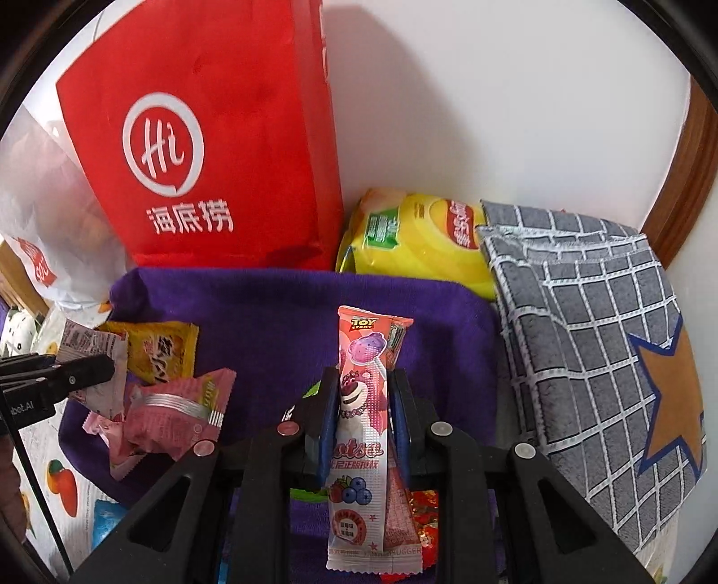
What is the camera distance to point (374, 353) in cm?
11.0

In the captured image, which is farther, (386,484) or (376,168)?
(376,168)

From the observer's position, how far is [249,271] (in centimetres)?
21.1

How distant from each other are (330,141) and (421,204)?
10.1 cm

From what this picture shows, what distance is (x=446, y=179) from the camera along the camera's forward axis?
0.258 m

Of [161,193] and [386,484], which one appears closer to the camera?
[386,484]

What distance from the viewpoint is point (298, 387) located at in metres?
0.184

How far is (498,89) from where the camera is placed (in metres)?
0.173

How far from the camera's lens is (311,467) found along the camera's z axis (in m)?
0.064

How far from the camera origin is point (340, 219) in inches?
10.17

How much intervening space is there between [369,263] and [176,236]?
16.9cm

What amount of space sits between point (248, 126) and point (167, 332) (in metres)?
0.163

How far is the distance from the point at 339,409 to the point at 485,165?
0.269m

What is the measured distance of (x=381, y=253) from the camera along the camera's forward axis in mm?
216

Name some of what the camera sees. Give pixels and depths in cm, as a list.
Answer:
- yellow chip bag [418,242]: 22.0 cm
- long pink bear-print packet [361,360]: 10.8 cm
- folded grey checked cloth [584,323]: 18.1 cm

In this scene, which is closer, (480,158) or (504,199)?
(480,158)

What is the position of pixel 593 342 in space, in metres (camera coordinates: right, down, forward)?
(0.191, 0.030, 0.171)

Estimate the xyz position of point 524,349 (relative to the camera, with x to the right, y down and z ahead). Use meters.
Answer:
(0.095, 0.026, 0.144)
